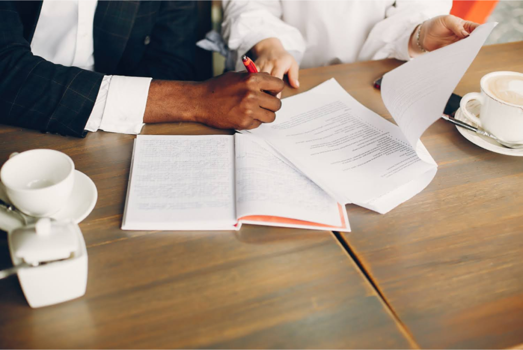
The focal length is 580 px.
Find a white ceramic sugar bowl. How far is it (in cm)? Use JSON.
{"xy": [49, 261], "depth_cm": 61.5}
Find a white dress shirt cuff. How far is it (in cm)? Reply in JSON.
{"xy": [120, 105], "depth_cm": 86.5}
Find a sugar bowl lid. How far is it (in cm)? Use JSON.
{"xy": [44, 241], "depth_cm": 60.6}
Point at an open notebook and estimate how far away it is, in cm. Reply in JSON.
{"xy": [220, 187], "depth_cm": 76.7}
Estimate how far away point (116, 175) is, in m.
0.786
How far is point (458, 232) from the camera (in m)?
0.744
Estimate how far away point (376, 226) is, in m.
0.745
